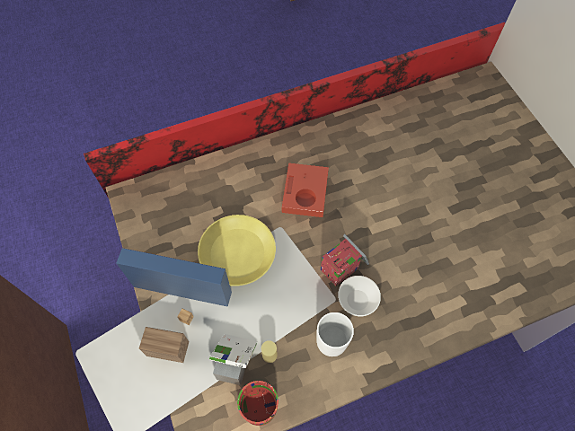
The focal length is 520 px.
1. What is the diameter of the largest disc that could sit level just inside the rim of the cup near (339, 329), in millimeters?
65
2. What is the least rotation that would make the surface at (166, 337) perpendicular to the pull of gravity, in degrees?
0
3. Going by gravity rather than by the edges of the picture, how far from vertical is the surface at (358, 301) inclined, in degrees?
90
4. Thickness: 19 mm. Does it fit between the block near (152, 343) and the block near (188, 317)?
Yes.
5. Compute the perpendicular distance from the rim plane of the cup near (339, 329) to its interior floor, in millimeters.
76
